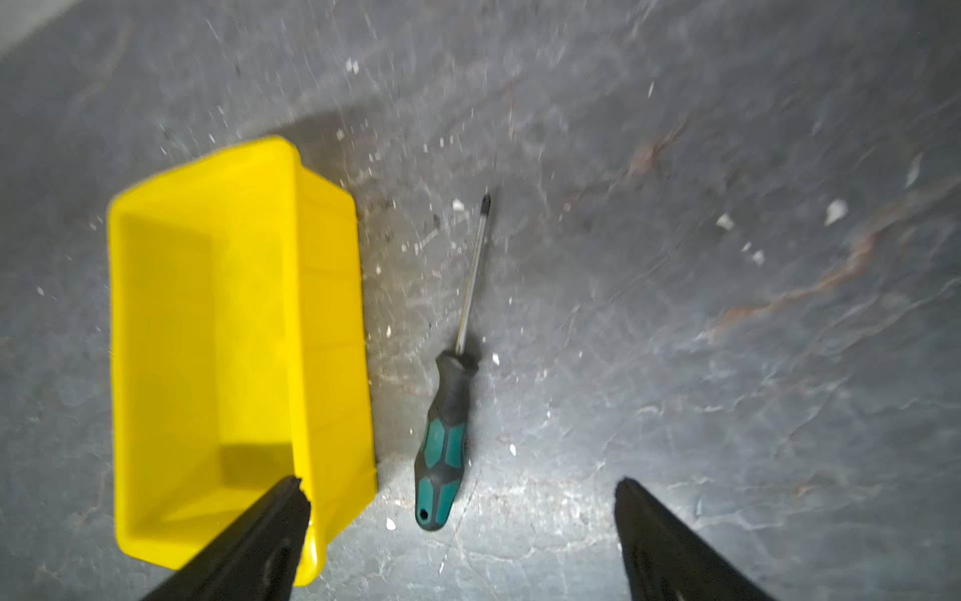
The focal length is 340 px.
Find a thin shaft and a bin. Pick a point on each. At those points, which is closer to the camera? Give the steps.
Thin shaft: pixel (485, 205), depth ≈ 22.6 cm
Bin: pixel (242, 395), depth ≈ 29.9 cm
Compare the depths: 22.6 < 29.9
Closer to the camera: thin shaft
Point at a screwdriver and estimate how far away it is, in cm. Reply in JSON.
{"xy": [438, 464], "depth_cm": 21.1}
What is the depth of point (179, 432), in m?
0.27
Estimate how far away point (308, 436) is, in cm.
19.2
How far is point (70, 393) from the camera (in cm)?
39.6
